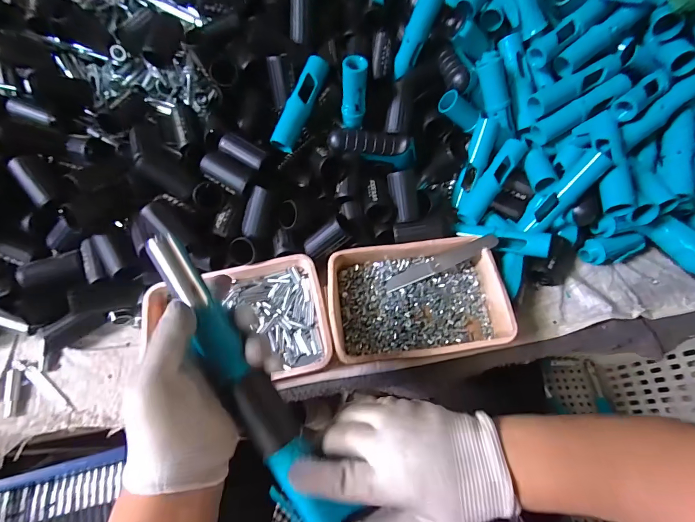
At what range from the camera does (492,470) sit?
23.2cm

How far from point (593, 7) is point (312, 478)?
62.2 cm

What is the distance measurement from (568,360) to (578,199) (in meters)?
0.73

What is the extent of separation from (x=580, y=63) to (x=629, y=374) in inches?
31.73

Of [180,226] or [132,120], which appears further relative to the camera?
[132,120]

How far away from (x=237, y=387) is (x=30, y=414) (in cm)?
31.2

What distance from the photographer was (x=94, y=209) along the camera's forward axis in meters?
0.39

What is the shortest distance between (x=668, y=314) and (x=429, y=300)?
29.9 cm

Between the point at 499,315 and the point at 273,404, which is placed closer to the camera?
the point at 273,404

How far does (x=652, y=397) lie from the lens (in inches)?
31.36

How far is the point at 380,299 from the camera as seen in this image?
0.44m

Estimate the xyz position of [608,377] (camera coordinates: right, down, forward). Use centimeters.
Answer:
(69.2, 30.9, 91.5)

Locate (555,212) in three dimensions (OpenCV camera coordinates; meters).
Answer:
(0.253, -0.058, 0.419)

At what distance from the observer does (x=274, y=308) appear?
0.42 metres

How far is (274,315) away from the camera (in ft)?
1.37

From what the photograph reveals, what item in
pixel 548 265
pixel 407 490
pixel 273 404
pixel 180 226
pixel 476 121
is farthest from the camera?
pixel 476 121

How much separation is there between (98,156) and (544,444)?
550 millimetres

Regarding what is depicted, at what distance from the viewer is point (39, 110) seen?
1.438 ft

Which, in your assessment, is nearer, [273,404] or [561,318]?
[273,404]

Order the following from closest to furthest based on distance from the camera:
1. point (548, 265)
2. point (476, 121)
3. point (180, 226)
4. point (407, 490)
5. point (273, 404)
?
point (407, 490)
point (273, 404)
point (180, 226)
point (548, 265)
point (476, 121)

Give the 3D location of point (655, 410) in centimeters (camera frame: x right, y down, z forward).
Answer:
(70.3, 34.2, 78.8)

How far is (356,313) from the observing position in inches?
16.64

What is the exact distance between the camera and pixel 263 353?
25.3 centimetres
